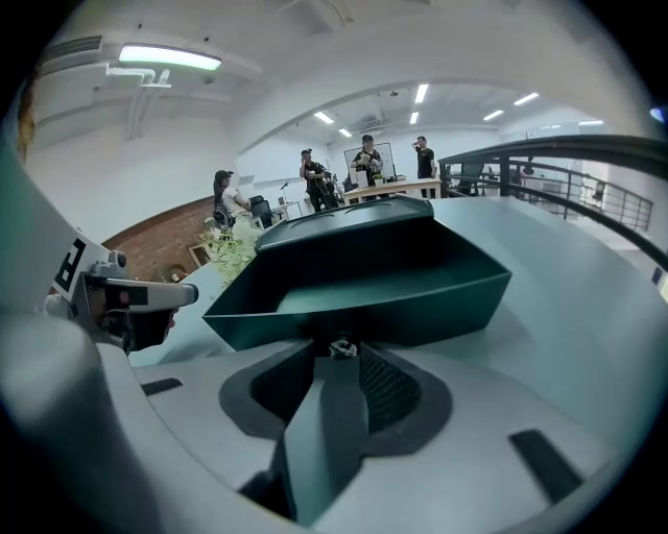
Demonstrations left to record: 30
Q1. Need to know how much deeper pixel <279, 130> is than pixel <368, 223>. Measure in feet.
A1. 6.8 feet.

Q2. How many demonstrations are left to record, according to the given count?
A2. There are 30 demonstrations left to record.

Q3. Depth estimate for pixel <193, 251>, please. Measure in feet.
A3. 7.4 feet.

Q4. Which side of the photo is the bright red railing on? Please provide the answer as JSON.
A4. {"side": "right", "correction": "The railing is black, not bright red."}

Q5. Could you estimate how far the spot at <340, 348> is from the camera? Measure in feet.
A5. 0.3 feet.

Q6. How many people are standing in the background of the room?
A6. Three people are standing in the background.

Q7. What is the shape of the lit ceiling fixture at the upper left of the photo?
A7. The lit ceiling fixture is long and narrow, resembling a bar.

